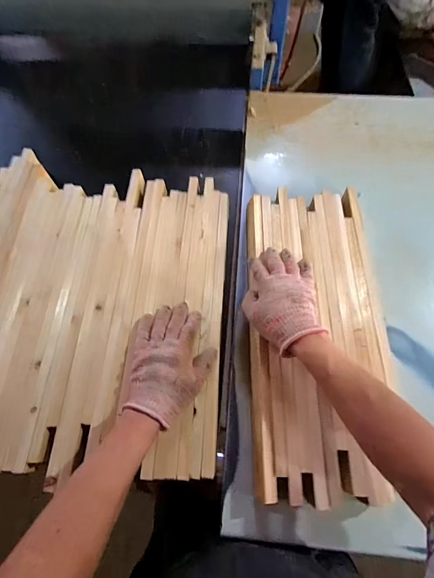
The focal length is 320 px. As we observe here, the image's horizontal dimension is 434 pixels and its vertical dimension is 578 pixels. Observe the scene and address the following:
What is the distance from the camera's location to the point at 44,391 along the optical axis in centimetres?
48.7

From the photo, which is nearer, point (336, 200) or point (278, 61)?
point (336, 200)

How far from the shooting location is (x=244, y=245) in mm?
612

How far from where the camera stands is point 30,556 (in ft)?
0.933

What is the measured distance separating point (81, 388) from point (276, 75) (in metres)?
0.979

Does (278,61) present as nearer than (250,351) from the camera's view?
No

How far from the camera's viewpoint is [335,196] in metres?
0.610

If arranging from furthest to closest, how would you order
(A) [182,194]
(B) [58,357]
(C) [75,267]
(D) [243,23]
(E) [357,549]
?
(D) [243,23]
(A) [182,194]
(C) [75,267]
(B) [58,357]
(E) [357,549]

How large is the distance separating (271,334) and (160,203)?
13.84 inches

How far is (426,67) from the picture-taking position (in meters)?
1.198

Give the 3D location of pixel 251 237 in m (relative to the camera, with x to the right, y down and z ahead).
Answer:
(0.064, -0.096, 0.592)

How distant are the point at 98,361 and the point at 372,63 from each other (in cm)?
152.7

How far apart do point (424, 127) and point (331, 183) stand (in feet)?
0.885

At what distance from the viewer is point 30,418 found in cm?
46.9

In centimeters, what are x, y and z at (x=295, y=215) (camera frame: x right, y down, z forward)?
(14.6, -13.7, 59.2)

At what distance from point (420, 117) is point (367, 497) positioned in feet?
2.565

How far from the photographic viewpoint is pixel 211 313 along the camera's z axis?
20.90 inches

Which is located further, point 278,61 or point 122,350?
point 278,61

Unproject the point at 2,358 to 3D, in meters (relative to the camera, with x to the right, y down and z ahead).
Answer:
(-0.345, 0.112, 0.511)

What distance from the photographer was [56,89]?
2.847ft

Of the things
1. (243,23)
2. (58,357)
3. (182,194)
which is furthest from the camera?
(243,23)

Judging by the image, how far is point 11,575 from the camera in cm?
27.5

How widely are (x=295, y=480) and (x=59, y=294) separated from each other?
47.2 cm
